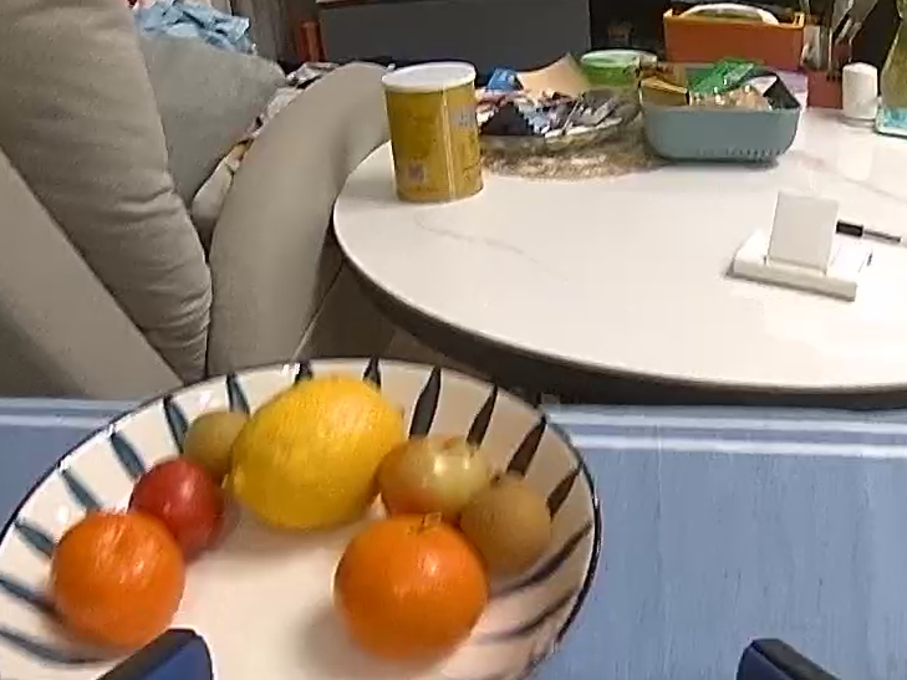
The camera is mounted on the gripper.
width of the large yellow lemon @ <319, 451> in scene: 0.05 meters
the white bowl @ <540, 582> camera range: 0.25 meters
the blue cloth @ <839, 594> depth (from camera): 0.26 meters
